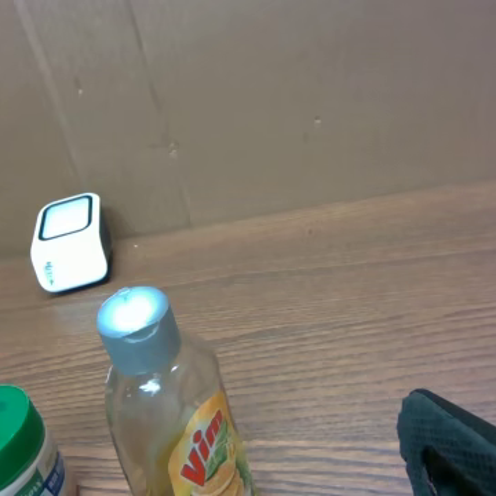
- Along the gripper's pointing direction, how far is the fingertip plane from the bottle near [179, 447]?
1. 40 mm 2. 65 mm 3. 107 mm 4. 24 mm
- 2
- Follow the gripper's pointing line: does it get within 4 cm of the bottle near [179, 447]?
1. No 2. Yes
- 1
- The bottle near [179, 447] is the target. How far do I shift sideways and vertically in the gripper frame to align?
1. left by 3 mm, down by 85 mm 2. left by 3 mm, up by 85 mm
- 1
